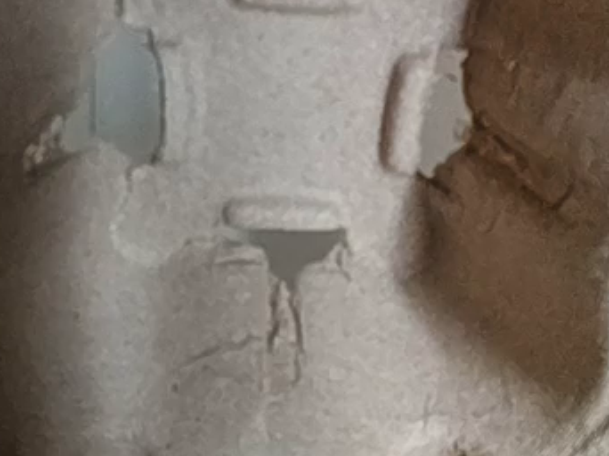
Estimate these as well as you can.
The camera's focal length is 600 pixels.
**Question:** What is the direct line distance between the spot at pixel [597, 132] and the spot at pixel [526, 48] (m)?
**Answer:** 0.016 metres

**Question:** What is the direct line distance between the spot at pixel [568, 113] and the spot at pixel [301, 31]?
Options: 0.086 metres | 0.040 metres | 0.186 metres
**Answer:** 0.040 metres

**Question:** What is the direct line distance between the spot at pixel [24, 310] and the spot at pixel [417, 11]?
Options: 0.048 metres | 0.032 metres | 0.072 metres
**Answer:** 0.072 metres

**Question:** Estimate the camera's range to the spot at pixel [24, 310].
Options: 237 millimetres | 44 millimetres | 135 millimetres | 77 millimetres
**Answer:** 77 millimetres

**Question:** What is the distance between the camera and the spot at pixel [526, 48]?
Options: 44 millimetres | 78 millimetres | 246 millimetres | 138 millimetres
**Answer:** 78 millimetres

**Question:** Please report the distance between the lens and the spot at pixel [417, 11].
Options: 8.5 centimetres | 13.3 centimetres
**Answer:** 8.5 centimetres

